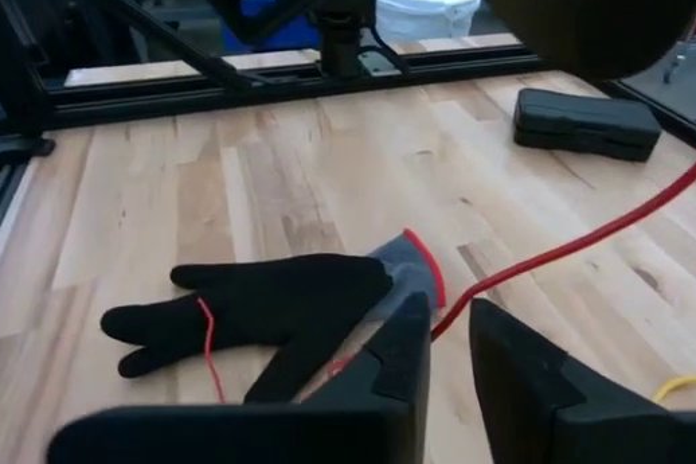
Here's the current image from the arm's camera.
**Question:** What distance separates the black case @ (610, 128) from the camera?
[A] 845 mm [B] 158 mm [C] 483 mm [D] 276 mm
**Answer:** C

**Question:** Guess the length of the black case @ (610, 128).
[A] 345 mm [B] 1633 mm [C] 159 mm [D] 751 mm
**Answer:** C

